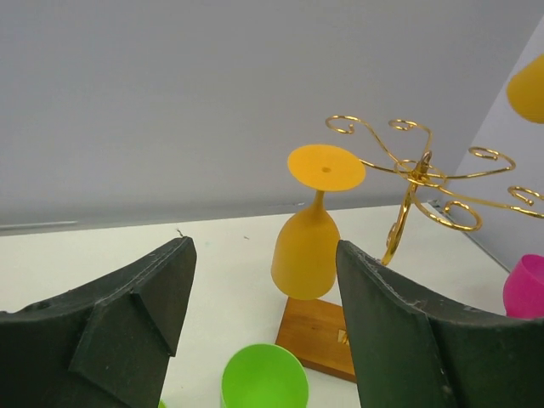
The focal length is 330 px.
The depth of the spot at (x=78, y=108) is 55 centimetres.
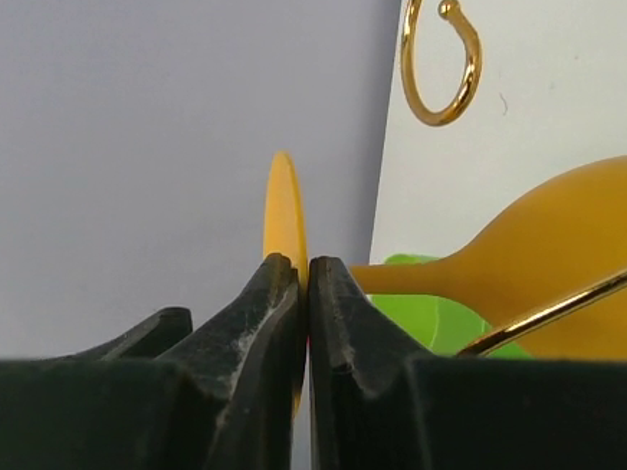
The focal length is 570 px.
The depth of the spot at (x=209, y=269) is 70 centimetres.
